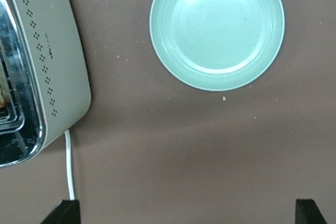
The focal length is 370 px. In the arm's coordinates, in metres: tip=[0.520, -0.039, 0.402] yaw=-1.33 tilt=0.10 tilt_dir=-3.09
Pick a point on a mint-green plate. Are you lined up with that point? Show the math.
Mint-green plate: pixel (216, 23)
Spot straight below the gripper: (210, 59)
Error right in the image ≈ 0.011 m
Error up in the image ≈ 0.054 m
Image right, in the arm's axes = (cos(yaw), sin(yaw)) = (cos(-1.33), sin(-1.33)) = (0.238, -0.971)
Image up, in the arm's axes = (-sin(yaw), cos(yaw)) = (0.971, 0.238)
Move = error right × image right + error up × image up = 0.011 × (0.238, -0.971) + 0.054 × (0.971, 0.238) = (0.055, 0.002) m
New position = tip + move = (0.520, -0.039) + (0.055, 0.002) = (0.575, -0.037) m
Distance to move = √(0.055² + 0.002²) = 0.055 m
Lined up (within 0.02 m)? 0.055 ≥ 0.02, so no
